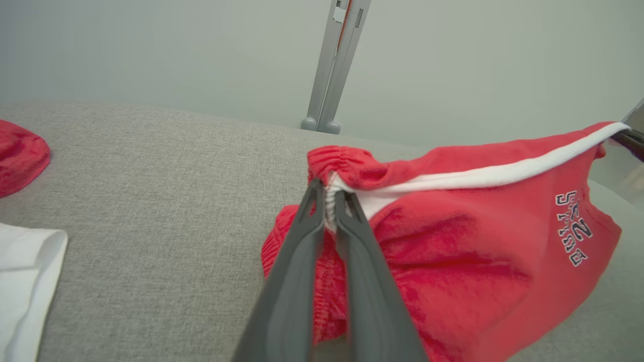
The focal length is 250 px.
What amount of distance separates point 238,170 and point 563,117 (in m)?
0.949

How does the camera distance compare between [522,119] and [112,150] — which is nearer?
[112,150]

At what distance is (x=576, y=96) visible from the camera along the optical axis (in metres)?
0.663

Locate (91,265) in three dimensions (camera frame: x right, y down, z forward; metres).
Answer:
(-0.133, 0.053, 0.136)

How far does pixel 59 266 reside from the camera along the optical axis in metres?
0.130

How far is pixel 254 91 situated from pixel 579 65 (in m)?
0.839

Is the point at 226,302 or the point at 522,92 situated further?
the point at 522,92

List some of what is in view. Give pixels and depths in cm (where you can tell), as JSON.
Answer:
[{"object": "shorts", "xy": [453, 241]}, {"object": "grey post", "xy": [334, 66], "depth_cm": 56.3}]

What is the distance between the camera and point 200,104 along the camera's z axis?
0.586 m

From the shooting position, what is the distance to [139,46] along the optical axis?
494 mm

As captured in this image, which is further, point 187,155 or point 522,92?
point 522,92

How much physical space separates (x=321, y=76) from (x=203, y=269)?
1.697 feet

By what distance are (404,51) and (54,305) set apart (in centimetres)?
64.7

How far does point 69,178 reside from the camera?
0.584 feet

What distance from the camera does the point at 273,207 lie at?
200mm

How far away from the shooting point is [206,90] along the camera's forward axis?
1.860 feet

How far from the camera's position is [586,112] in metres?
0.698

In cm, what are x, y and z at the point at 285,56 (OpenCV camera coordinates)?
(-7.9, -25.9, 53.8)
